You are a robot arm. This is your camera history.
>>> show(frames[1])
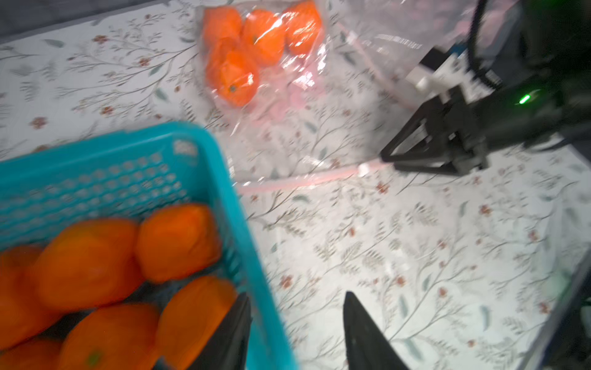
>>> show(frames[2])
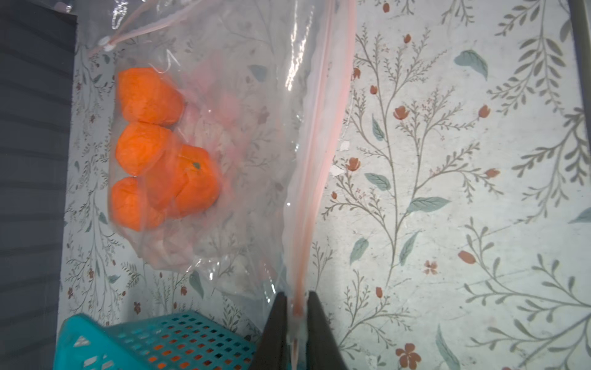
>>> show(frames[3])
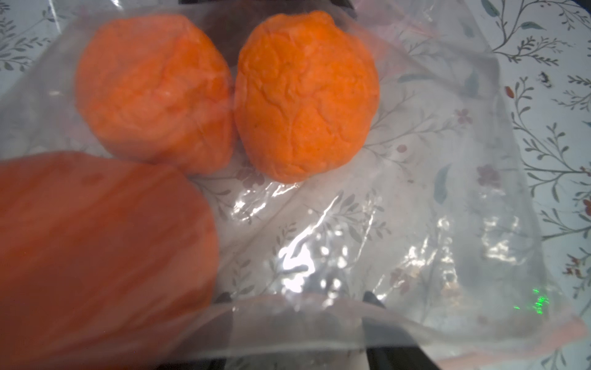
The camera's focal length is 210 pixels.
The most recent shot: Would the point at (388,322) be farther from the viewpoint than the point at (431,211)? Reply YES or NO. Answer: NO
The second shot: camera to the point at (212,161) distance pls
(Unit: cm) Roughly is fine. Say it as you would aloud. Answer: Twenty-five centimetres
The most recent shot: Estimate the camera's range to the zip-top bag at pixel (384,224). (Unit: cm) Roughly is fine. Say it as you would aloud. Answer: Thirteen centimetres
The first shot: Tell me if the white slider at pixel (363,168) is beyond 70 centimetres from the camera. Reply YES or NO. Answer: NO
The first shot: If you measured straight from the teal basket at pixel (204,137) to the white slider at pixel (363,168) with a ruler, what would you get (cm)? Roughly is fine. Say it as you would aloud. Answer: Twenty-two centimetres
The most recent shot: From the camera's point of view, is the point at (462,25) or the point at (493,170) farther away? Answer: The point at (462,25)
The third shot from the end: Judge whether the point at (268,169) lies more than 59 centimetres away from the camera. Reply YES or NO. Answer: NO
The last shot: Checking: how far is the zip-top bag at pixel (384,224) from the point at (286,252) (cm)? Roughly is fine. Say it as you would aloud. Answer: Six centimetres
